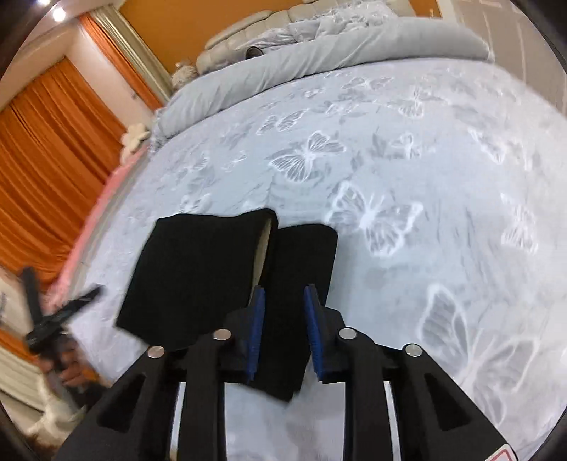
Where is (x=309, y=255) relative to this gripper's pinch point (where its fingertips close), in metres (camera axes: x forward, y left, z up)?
(0.091, -0.024, 0.020)

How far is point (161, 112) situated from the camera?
1002mm

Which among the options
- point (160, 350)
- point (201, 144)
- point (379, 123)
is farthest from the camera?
point (201, 144)

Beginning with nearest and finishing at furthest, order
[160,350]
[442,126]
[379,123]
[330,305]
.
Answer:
1. [160,350]
2. [330,305]
3. [442,126]
4. [379,123]

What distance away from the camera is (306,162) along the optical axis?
340 millimetres

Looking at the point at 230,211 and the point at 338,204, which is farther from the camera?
the point at 230,211

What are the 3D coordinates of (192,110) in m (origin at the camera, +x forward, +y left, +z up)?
(0.908, 0.467, 0.650)

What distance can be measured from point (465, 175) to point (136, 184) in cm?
117.4

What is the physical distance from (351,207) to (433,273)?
124 millimetres

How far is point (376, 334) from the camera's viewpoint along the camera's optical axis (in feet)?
0.544

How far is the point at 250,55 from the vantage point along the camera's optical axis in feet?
3.075

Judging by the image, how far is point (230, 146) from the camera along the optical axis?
524 millimetres

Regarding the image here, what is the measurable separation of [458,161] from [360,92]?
1.094 ft

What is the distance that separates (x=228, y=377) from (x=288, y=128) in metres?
0.481

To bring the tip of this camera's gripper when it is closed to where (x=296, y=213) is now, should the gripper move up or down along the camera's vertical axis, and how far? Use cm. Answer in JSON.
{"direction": "up", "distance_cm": 6.9}

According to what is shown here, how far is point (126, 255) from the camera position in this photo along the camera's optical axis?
483 mm

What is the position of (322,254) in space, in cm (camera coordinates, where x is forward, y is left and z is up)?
(21.4, -3.7, -1.6)

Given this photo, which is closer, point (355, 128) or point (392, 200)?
point (392, 200)

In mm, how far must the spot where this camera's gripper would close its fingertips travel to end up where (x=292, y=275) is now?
85

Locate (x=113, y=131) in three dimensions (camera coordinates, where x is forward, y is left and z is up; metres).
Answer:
(1.728, 1.987, 1.235)

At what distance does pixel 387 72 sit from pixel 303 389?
0.743 m

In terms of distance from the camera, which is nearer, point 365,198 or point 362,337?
point 362,337

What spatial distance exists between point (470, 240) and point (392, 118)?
267mm

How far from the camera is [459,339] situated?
0.126m

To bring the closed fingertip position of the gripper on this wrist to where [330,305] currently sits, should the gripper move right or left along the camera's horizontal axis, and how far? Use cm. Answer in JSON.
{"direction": "right", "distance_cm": 4.3}

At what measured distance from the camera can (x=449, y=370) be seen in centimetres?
11.6

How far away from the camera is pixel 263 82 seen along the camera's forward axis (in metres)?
0.736
